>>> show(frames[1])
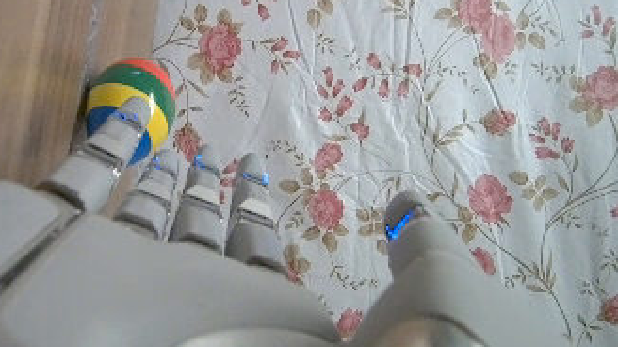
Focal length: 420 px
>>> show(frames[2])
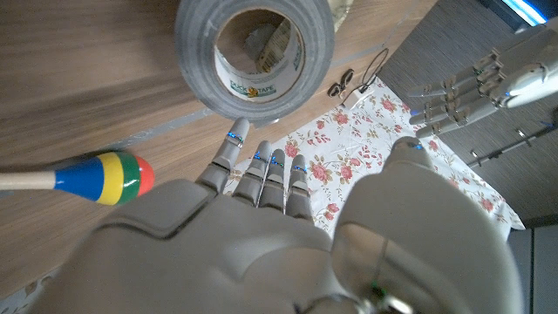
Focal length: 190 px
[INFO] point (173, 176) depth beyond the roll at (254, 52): 13.7 cm
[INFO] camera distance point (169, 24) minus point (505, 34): -117.6 cm
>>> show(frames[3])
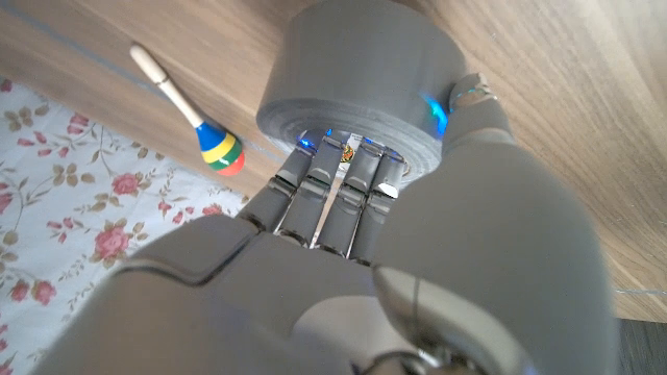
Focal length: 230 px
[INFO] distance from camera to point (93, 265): 46.6 cm
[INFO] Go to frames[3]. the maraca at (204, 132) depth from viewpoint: 33.8 cm
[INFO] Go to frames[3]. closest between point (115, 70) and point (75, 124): point (115, 70)
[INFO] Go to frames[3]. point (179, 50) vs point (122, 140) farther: point (122, 140)
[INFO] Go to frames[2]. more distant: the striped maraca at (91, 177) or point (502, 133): point (502, 133)
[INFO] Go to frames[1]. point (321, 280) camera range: 57.7 cm
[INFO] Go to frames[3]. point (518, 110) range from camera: 20.7 cm
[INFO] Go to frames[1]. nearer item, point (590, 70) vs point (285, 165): point (285, 165)
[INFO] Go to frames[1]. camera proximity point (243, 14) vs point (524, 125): point (243, 14)
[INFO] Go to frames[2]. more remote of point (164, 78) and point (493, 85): point (493, 85)
